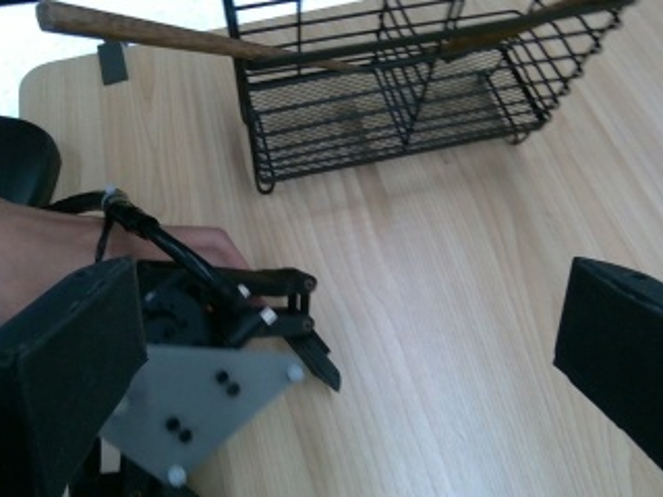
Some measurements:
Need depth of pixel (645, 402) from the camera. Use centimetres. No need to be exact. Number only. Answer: 8
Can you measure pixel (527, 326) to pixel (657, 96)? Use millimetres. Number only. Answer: 232
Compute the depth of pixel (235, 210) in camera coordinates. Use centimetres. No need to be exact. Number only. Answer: 31
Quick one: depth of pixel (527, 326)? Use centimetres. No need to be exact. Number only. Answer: 29
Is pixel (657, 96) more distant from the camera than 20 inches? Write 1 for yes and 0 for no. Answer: 0
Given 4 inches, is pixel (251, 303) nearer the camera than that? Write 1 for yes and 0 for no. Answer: 0
